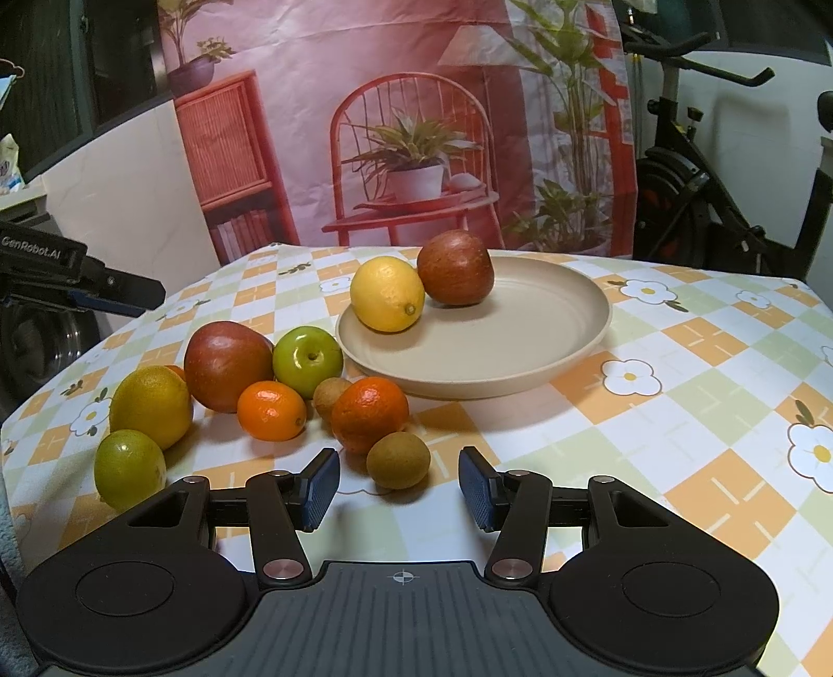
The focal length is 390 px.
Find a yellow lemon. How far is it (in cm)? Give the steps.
Position in the image: (386, 287)
Opposite edges: (387, 256), (387, 332)
Size in the image = 332 − 256 = 76 px
True size ≈ 5.7 cm
Depth = focal length × true size ÷ size in the image = 390 × 5.7 ÷ 76 = 29.2 cm
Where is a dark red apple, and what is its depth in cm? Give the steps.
Position in the image: (455, 268)
Opposite edges: (441, 233), (469, 304)
Size in the image = √((469 − 441)² + (304 − 233)²) = 76 px
True size ≈ 6.0 cm
Depth = focal length × true size ÷ size in the image = 390 × 6.0 ÷ 76 = 30.8 cm
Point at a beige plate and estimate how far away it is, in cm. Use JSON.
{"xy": [545, 316], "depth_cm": 27.6}
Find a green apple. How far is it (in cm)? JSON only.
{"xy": [307, 355], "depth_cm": 22.9}
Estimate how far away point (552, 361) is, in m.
0.23
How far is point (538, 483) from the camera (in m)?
0.09
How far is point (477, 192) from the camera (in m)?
0.93
